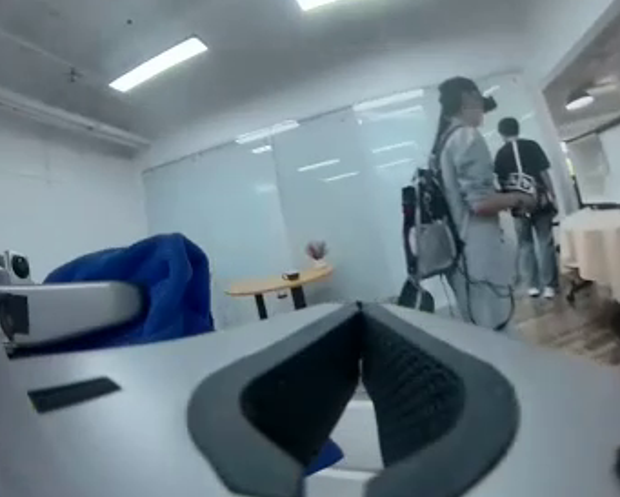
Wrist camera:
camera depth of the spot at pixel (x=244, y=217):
3.33 m
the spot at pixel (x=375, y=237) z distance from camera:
2.88 m
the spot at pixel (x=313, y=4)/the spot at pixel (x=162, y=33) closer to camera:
the spot at pixel (x=313, y=4)
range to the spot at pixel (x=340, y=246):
3.00 m
